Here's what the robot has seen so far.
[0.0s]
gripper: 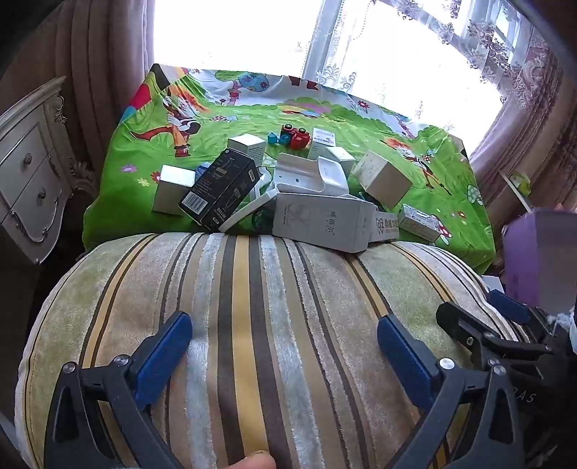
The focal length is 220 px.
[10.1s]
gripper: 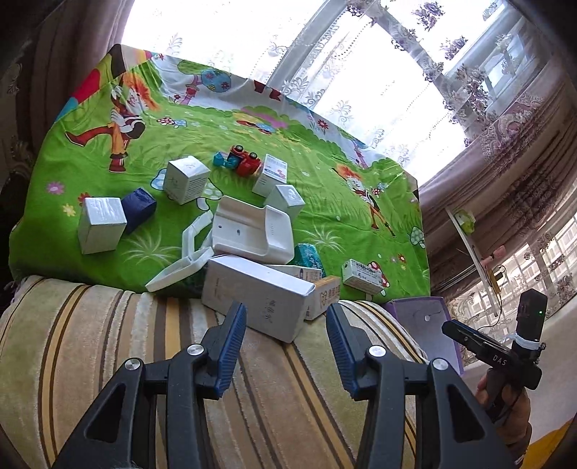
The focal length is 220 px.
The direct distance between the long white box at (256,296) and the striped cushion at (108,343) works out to 4.5 inches.
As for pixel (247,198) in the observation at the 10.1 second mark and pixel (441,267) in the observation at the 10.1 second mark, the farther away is pixel (441,267) in the observation at the 10.1 second mark.
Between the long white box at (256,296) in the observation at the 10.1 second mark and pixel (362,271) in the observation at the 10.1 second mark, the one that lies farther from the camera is pixel (362,271) in the observation at the 10.1 second mark.
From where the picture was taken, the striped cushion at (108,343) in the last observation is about 3.9 inches away.
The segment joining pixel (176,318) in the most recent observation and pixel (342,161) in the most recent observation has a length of 25.9 inches.
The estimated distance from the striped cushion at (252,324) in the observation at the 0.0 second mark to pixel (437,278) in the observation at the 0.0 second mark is 5.9 inches.
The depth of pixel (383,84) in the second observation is 24.2 inches.
